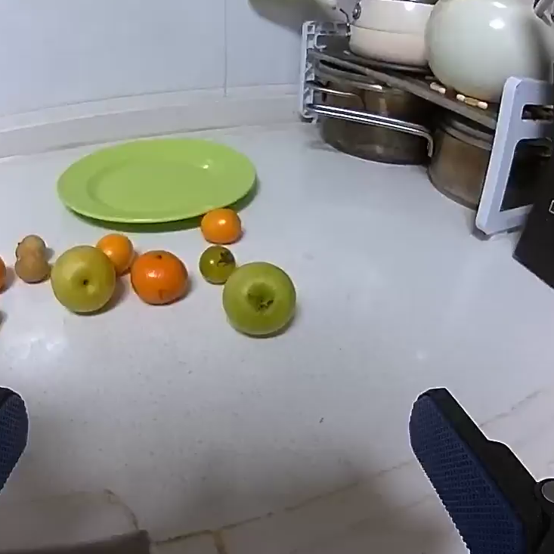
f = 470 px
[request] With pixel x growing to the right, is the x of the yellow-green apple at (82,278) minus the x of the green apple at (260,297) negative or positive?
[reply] negative
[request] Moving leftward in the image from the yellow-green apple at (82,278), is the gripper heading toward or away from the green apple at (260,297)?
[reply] away from
